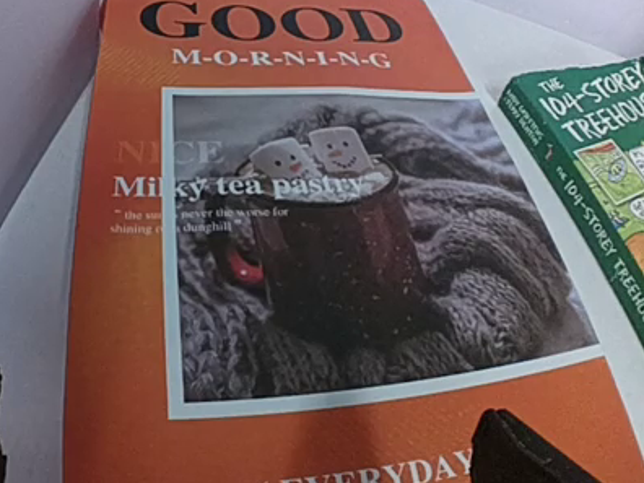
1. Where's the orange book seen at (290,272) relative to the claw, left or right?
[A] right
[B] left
A
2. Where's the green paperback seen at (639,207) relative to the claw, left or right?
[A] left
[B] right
B
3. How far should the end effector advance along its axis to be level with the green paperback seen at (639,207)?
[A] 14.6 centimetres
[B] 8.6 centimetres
A
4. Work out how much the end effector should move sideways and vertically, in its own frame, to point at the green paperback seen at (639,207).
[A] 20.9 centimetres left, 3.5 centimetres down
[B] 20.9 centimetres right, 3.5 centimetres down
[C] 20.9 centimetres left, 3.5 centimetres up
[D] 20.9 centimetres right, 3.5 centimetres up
B
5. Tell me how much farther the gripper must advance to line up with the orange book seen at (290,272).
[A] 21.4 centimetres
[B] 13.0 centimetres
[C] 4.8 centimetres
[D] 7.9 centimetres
D
